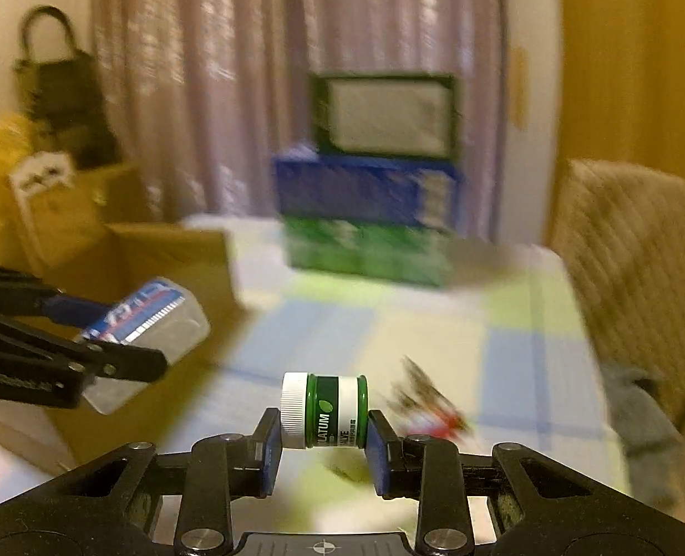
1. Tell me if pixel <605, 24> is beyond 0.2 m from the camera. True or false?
True
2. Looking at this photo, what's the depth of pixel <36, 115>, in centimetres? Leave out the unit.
139.8
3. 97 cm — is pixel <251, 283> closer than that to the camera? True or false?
True
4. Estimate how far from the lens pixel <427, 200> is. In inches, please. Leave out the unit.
22.0
